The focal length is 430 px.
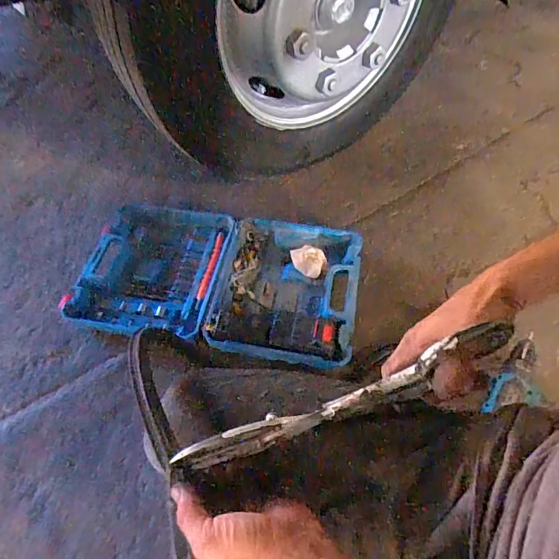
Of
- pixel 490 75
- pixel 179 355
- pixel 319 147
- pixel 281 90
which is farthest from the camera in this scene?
pixel 490 75

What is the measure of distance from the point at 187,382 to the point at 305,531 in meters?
0.405

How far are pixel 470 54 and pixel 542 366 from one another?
0.825m

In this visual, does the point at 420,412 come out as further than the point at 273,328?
No

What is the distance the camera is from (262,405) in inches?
27.06

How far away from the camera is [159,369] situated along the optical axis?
0.686m

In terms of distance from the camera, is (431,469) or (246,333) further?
(246,333)

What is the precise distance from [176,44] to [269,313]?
46.5 centimetres

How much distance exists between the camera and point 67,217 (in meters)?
0.907

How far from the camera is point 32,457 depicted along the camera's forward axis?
63.2 centimetres

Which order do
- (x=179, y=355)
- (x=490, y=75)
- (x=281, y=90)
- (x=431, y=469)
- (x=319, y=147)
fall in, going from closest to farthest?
(x=431, y=469) < (x=179, y=355) < (x=281, y=90) < (x=319, y=147) < (x=490, y=75)

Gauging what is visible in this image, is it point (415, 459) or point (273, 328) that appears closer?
point (415, 459)

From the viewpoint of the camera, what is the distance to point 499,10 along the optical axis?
1067 mm

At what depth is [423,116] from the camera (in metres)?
1.146

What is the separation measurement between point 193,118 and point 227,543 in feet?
2.478

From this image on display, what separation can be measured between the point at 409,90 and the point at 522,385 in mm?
724

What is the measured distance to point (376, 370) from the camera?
0.697m

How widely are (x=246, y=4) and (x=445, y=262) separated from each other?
0.574 metres

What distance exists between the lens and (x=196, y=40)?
688mm

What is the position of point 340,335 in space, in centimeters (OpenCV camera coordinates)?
(10.0, 9.2, 71.0)

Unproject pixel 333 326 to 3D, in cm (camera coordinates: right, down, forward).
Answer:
(8.9, 7.8, 72.0)

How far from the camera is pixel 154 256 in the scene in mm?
823

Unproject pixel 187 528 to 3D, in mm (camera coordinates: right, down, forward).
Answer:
(-71, 191, 332)
